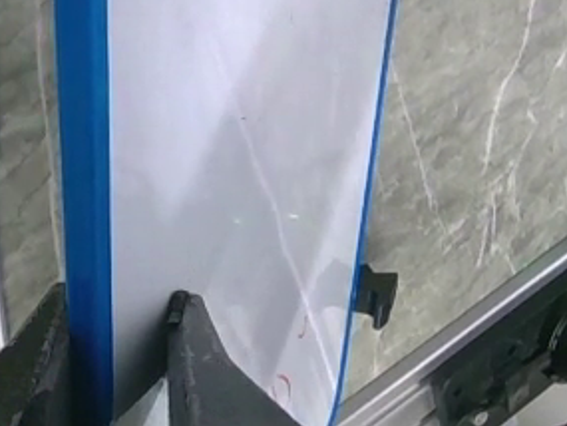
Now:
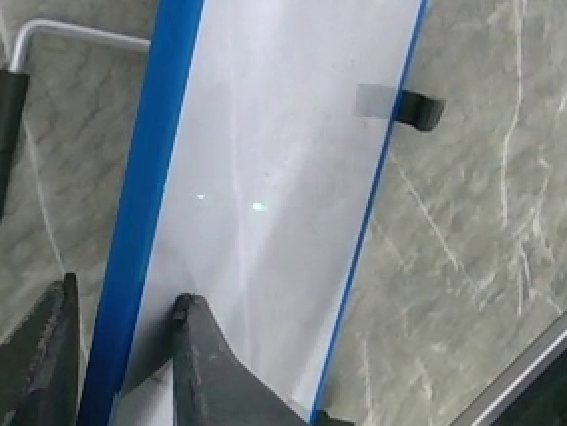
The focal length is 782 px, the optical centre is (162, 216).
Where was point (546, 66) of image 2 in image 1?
[554, 17]
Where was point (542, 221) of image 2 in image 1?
[517, 176]
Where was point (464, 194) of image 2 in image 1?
[453, 131]
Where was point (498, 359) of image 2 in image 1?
[449, 308]
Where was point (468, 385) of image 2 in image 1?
[417, 329]
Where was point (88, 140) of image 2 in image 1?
out of view
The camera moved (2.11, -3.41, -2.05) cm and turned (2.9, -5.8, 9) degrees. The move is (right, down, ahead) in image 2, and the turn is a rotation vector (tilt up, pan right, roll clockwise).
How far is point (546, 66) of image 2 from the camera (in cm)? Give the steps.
In image 1: (554, 17)
Lens distortion: small
Corrected for the turn = (554, 17) rotated by (-2.9, 5.8, -9) degrees = (617, -19)
Disparity in y = -19 − 66 = -85 px
Pixels from centre = -19 − 216 = -235 px
Depth = (focal length × move down − pixels from centre × move ahead) / disparity = (782 × (-3.41) − (-235) × (-2.05)) / (-85) = (-2666.62 − 481.75) / (-85) = -3148.37 / (-85) = 37.0 cm
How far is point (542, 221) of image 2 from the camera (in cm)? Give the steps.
In image 1: (517, 176)
Lens distortion: small
Corrected for the turn = (517, 176) rotated by (-2.9, 5.8, -9) degrees = (608, 150)
Disparity in y = 150 − 221 = -71 px
Pixels from centre = 150 − 216 = -66 px
Depth = (focal length × move down − pixels from centre × move ahead) / disparity = (782 × (-3.41) − (-66) × (-2.05)) / (-71) = (-2666.62 − 135.3) / (-71) = -2801.92 / (-71) = 39.5 cm
